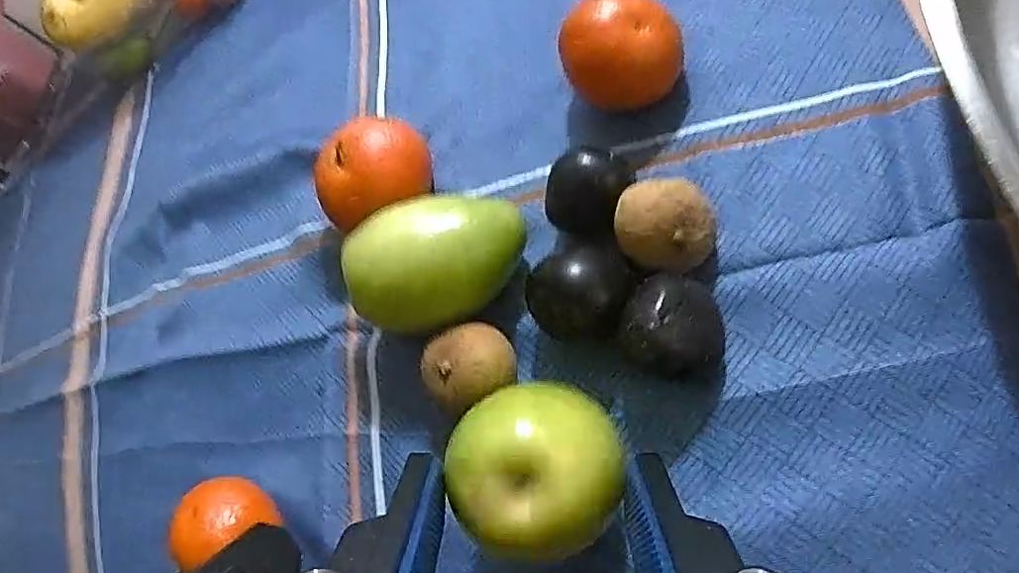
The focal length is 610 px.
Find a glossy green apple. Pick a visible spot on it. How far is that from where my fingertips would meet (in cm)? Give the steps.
Where the fingertips would meet: pixel (532, 482), depth ≈ 12.9 cm
Glossy green apple: pixel (534, 470), depth ≈ 11.5 cm
Forward = object depth − fingertip depth = 11.5 − 12.9 = -1.4 cm
Right of the fingertips ≈ 0.0 cm
Down from the fingertips ≈ -0.6 cm
Straight-line distance = √(forward² + right² + down²) = √((-1.4)² + 0.0² + (-0.6)²) = 1.5 cm
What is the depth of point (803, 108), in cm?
15.4
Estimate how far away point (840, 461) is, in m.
0.130
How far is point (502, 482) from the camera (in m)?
0.115
